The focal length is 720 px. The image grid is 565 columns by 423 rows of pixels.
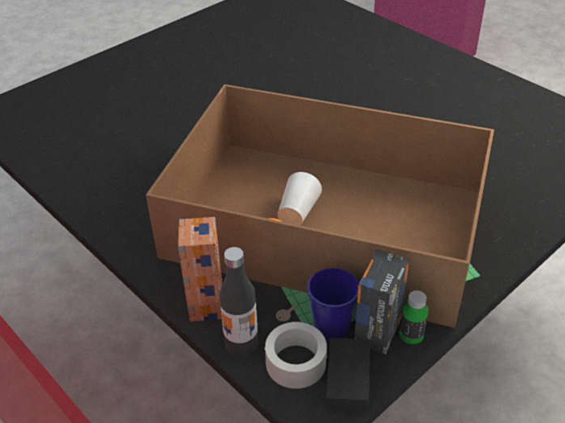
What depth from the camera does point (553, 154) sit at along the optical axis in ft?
5.581

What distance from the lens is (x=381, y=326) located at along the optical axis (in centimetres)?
124.0

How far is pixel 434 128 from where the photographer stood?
1528 mm

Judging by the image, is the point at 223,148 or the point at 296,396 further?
the point at 223,148

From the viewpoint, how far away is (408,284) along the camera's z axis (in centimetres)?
129.0

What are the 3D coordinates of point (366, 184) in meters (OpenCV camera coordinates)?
(0.189, -0.061, 1.625)

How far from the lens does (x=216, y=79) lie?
1.968 metres

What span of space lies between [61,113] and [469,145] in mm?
1026

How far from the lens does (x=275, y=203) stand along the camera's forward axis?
1.584 meters

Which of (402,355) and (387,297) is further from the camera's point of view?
(402,355)

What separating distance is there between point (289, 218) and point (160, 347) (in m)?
0.801

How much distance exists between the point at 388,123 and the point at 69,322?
1.184 meters

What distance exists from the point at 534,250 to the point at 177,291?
724mm

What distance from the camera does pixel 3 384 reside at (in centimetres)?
147.6

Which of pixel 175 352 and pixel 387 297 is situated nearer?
pixel 387 297

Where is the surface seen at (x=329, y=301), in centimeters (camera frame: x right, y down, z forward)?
(8.7, 16.7, 133.5)

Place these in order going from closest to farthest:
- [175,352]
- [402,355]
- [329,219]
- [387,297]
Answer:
[387,297] < [402,355] < [329,219] < [175,352]

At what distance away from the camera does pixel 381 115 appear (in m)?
1.549

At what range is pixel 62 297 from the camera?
2243 mm

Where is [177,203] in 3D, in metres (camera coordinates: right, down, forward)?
(-0.195, -0.016, 1.342)

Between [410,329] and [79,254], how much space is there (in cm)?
142.5

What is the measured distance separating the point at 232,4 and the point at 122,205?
3.206 feet

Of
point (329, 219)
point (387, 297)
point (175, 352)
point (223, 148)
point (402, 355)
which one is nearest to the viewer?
point (387, 297)
